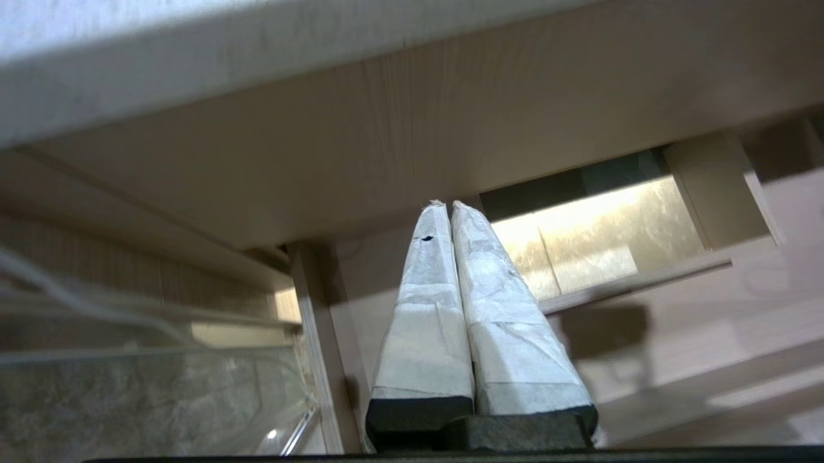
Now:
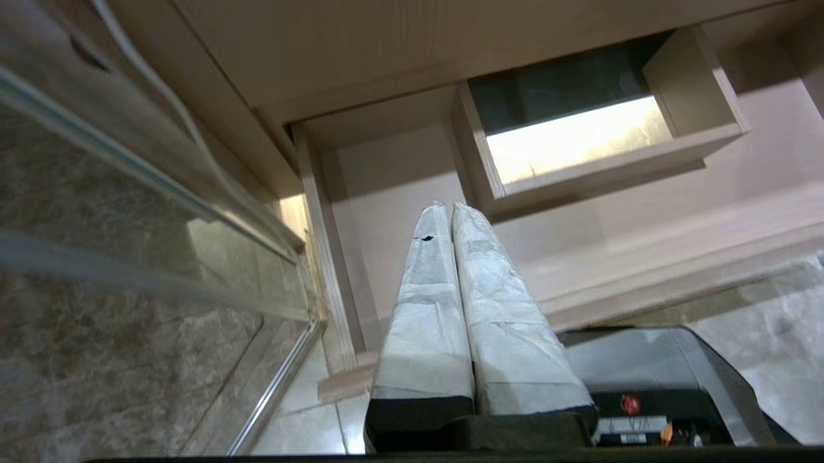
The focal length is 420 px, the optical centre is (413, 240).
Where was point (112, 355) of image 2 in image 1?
[96, 441]
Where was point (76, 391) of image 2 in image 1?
out of view
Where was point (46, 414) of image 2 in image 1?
out of view
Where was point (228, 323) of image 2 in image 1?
[224, 406]
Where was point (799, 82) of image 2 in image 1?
out of view
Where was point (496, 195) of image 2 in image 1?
hidden
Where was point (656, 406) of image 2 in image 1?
out of view
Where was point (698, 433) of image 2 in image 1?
out of view
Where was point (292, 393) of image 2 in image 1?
out of view
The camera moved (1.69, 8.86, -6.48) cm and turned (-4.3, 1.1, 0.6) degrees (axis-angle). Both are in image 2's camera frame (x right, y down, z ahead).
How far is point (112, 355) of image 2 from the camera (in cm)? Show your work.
In image 1: (96, 441)
Lens distortion: small
With the camera's turn undone = (96, 441) rotated by (4.3, -1.1, -0.6) degrees = (96, 409)
Shift in y = 409 - 355 = 54 px
Pixels from centre = 409 - 240 = 169 px
Depth = (focal length · move down - pixels from centre · move ahead) / shift = (420 · 8.86 - 169 · (-6.48)) / 54 = (3721.2 - (-1095.12)) / 54 = 4816.32 / 54 = 89.2 cm
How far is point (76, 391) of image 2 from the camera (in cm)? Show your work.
In image 1: out of view, so can't triangulate
Estimated depth ≈ 86.1 cm
